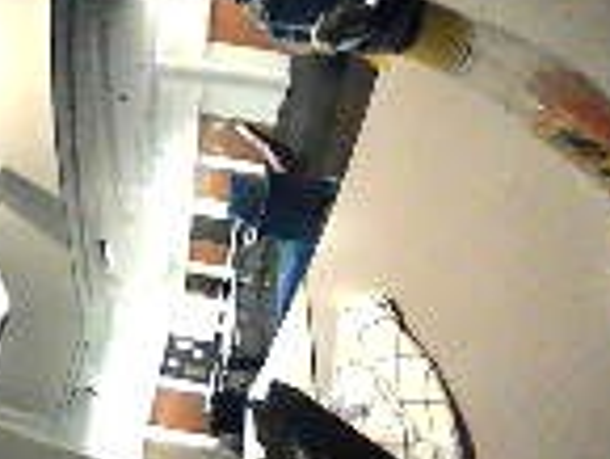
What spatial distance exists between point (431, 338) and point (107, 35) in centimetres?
505.6

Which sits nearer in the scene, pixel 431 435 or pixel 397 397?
pixel 431 435

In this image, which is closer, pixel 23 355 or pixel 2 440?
pixel 2 440

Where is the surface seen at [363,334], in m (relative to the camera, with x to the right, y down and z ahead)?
(0.103, 0.167, 0.520)

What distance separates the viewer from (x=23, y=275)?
3087mm

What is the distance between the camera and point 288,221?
6.526 ft

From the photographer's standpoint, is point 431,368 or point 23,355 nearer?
point 431,368

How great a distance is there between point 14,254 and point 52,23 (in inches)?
113.91

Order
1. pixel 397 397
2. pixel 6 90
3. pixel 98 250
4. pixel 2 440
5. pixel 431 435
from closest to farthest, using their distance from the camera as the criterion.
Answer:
pixel 431 435
pixel 397 397
pixel 2 440
pixel 6 90
pixel 98 250

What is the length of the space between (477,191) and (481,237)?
0.055 m

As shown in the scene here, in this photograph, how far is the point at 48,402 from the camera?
2585mm

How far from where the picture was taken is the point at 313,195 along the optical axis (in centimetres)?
201.1

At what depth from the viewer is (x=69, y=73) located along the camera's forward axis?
9.548 ft

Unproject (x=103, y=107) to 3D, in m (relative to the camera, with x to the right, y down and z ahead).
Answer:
(-2.595, -1.827, 3.755)

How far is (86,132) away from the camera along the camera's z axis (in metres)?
3.442

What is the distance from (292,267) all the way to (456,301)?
199.2 centimetres

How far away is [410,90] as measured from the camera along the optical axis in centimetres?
56.0

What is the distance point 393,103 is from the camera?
0.626 m

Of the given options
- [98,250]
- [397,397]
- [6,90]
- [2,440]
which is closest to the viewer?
[397,397]

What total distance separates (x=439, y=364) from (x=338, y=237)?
47.9cm

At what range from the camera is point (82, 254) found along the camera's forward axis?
11.585 feet

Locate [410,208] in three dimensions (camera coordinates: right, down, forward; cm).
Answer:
(16.3, -3.5, 51.1)

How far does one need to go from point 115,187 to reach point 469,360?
5108 millimetres
